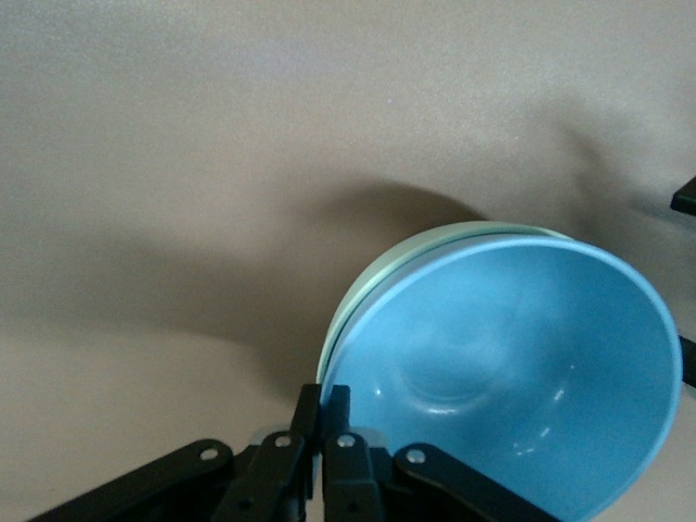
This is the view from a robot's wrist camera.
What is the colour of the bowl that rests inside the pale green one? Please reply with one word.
Blue
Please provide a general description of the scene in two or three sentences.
A blue bowl is nested with a pale green bowl against a plain, light greyish-beige surface. Black gripper parts with visible screws extend into the view from the bottom, and soft shadows fall across the surface.
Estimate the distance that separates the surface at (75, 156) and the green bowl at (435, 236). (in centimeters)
roughly 14.8 cm
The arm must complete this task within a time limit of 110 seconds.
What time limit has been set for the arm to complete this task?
110 seconds
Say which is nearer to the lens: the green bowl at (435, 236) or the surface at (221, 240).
the green bowl at (435, 236)
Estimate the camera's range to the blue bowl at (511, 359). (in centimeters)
roughly 19.7 cm
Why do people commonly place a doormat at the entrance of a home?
A doormat allows people to wipe dirt and moisture from their shoes before entering.
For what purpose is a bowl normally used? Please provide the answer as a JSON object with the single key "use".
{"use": "holding or serving food"}
